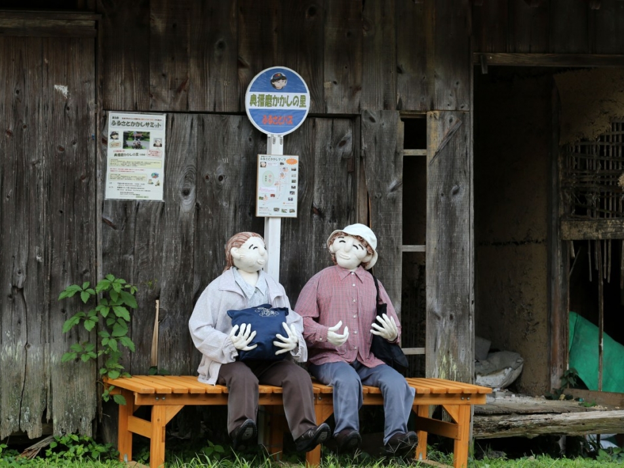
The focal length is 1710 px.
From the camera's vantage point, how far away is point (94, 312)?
1174 centimetres

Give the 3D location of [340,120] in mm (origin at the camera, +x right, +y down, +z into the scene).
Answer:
(212, -844, 12695)

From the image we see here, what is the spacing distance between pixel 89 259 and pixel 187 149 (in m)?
1.07

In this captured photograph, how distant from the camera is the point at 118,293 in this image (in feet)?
38.8

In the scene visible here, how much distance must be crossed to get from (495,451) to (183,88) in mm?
4263

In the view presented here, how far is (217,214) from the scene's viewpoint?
484 inches

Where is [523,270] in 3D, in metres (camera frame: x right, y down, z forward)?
(2.08, 0.36, 16.87)

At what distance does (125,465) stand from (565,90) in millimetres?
6546

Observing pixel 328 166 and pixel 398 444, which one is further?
pixel 328 166

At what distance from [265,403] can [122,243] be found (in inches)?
72.7

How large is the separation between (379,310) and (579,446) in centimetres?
412

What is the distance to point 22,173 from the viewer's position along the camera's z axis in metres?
11.9

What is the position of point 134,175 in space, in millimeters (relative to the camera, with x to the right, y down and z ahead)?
(-1260, -411, 12111)

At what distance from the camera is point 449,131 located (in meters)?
12.7

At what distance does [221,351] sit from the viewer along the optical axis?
1084 cm

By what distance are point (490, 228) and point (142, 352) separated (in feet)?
21.8

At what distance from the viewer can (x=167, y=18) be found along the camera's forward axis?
12.2 m

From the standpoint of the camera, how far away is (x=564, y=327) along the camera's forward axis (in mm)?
15957

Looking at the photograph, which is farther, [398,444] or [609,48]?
[609,48]

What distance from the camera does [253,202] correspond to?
12399 mm
